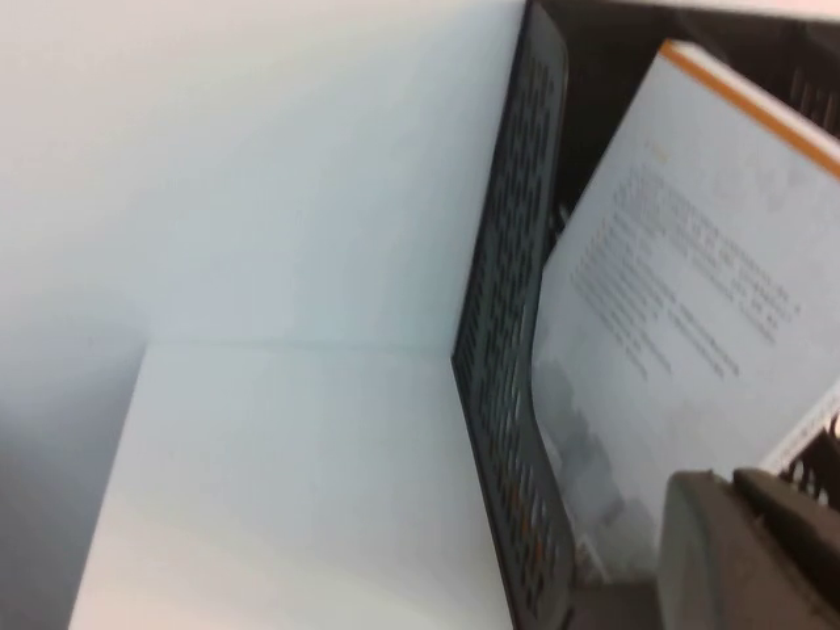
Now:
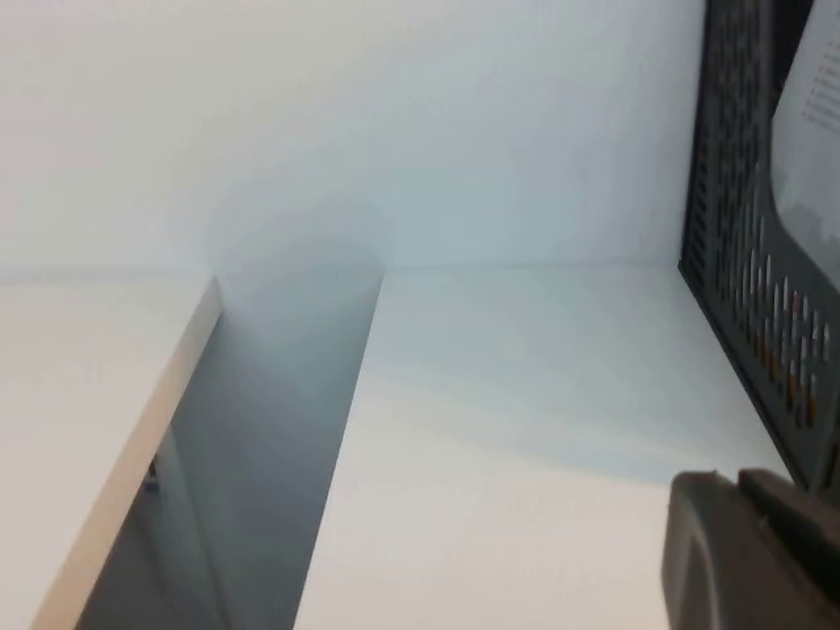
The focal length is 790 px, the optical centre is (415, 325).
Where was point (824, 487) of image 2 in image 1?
out of view
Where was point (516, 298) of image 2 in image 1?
[289, 391]
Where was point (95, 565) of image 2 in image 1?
out of view
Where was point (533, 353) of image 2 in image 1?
[298, 472]
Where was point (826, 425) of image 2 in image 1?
[547, 622]
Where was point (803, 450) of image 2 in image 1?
[529, 625]
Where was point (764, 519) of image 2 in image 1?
on the gripper
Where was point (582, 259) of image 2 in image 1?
[361, 342]
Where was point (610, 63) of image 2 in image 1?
[400, 175]
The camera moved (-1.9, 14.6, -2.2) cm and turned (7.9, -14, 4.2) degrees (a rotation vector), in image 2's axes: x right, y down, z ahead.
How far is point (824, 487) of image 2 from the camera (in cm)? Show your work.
In image 1: out of view, so can't triangulate
Estimated depth ≈ 37.4 cm
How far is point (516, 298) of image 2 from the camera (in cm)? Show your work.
In image 1: (289, 391)
Lens distortion: small
With the camera's turn undone = (289, 391) rotated by (-7.9, 14, -4.2) degrees = (492, 504)
Disparity in y = 504 − 298 = 206 px
Pixels from centre = 504 − 325 = 179 px
Depth = (focal length × move down − pixels from centre × move ahead) ÷ disparity = (790 × 14.6 − 179 × (-2.2)) ÷ 206 = (11534 − (-393.8)) ÷ 206 = 11927.8 ÷ 206 = 57.9 cm
